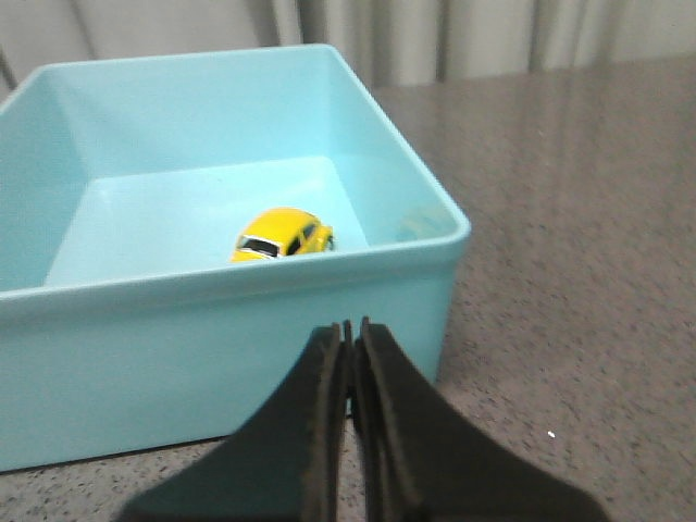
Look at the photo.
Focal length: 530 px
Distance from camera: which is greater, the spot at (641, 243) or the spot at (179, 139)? spot at (179, 139)
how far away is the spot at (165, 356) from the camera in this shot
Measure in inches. 8.5
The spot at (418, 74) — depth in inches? 27.5
